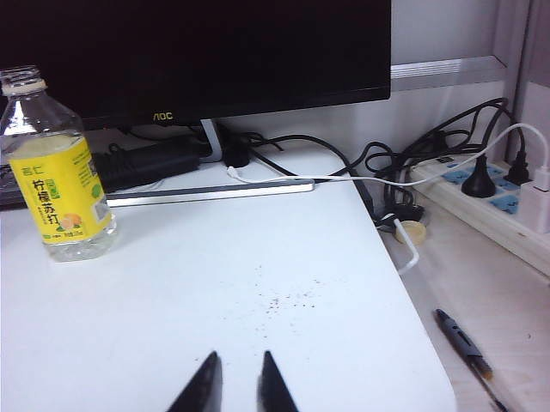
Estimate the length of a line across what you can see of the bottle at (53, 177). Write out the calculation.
Real size ≈ 17.1 cm
Edge pixels: (16, 67), (81, 259)
Apparent size = √((81 − 16)² + (259 − 67)²) = 203 px
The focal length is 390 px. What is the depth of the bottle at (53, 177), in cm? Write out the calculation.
Distance = focal length × real size ÷ apparent size = 390 × 17.1 ÷ 203 = 32.9 cm
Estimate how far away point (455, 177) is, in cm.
49.2
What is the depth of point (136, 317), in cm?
28.9
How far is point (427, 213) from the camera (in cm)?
49.0
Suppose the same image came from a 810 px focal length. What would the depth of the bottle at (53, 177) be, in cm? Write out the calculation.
Distance = focal length × real size ÷ apparent size = 810 × 17.1 ÷ 203 = 68.2 cm
